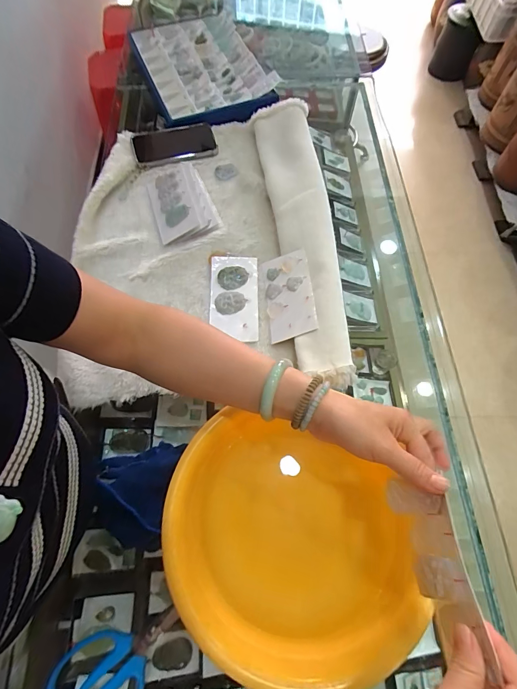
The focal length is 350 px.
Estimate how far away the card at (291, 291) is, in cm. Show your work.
Opposite edges: (279, 256), (295, 338)
Real size ≈ 13.2 cm
Size in the image = √((295 - 279)² + (338 - 256)²) = 84 px
Depth = focal length × real size / size in the image = 350 × 13.2 / 84 = 55.0 cm
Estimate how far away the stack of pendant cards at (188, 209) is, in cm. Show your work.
Opposite edges: (170, 169), (193, 238)
Real size ≈ 13.0 cm
Size in the image = √((193 - 170)² + (238 - 169)²) = 73 px
Depth = focal length × real size / size in the image = 350 × 13.0 / 73 = 62.3 cm
